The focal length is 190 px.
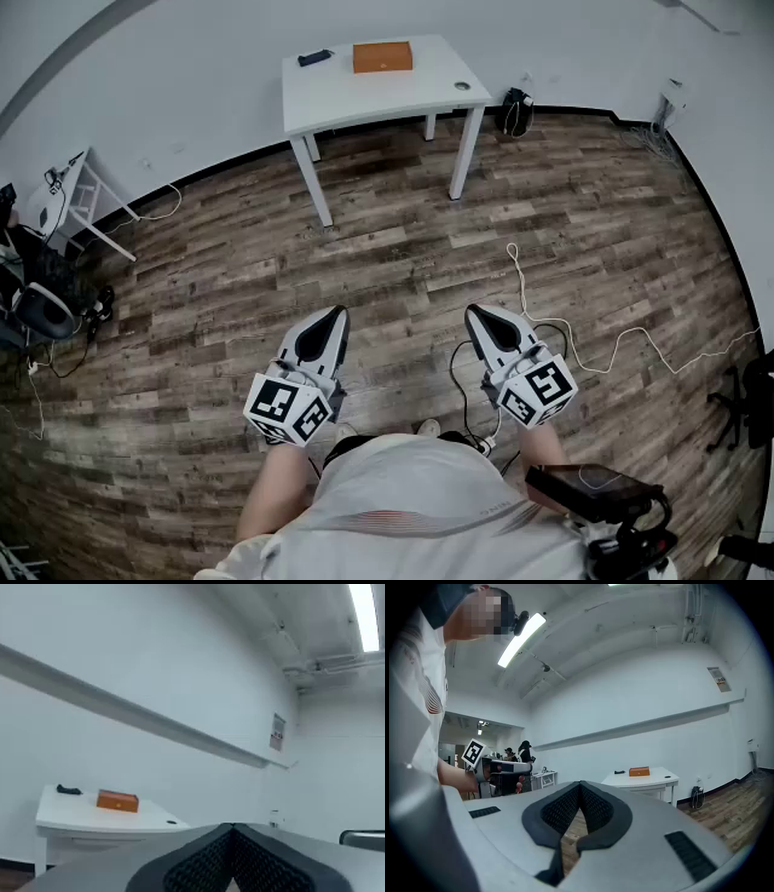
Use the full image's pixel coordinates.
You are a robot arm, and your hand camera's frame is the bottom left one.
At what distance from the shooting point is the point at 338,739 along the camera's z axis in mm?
2494

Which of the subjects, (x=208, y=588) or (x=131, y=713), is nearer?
(x=131, y=713)

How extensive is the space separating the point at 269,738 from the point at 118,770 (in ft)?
6.748

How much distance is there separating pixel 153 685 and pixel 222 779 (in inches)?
54.14

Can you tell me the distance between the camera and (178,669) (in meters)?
1.674

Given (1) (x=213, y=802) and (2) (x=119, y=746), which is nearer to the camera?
(2) (x=119, y=746)

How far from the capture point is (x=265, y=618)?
1.977 m

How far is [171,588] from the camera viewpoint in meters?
1.554

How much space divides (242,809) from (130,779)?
1.650 m

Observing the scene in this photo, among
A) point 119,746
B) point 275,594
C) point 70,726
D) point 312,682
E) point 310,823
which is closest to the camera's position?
point 70,726

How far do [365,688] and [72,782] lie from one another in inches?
162.64

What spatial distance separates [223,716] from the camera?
202.5 centimetres

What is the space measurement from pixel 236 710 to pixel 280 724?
3.686 feet

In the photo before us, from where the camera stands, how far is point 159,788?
69.08 inches

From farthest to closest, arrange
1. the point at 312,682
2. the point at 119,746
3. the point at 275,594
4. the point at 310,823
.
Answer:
the point at 312,682 → the point at 310,823 → the point at 275,594 → the point at 119,746

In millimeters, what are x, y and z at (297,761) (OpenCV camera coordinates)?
(1850, 436, 2955)

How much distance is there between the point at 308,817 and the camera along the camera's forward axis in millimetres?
2494

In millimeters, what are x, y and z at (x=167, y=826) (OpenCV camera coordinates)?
(-152, 503, 1021)

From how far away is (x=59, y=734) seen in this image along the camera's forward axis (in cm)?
126.8

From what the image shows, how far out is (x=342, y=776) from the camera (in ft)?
7.503

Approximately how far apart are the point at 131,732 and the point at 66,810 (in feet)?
2.869

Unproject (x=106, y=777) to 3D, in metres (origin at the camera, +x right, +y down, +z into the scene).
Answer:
(-0.694, 0.317, 1.481)

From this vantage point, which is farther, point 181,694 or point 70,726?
point 181,694
